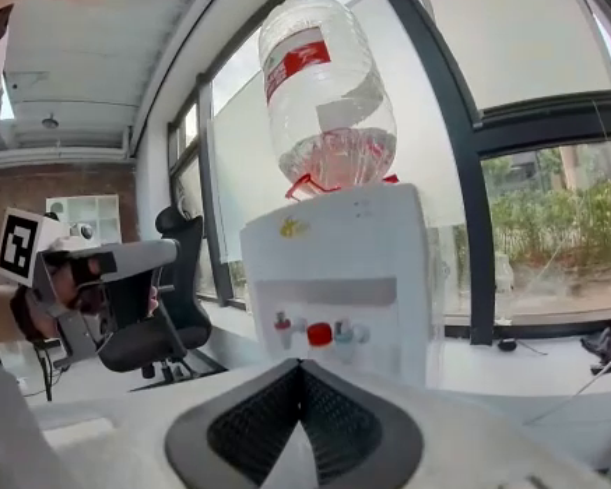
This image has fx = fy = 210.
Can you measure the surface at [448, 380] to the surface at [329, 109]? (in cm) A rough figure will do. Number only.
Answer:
67
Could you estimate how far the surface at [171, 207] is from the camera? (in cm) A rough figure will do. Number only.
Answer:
113
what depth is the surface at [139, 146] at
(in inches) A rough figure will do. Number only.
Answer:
95
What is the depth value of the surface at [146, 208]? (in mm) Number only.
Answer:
2215
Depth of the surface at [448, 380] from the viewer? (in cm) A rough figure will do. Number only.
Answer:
43
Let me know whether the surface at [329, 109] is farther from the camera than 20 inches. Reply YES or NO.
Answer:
NO.
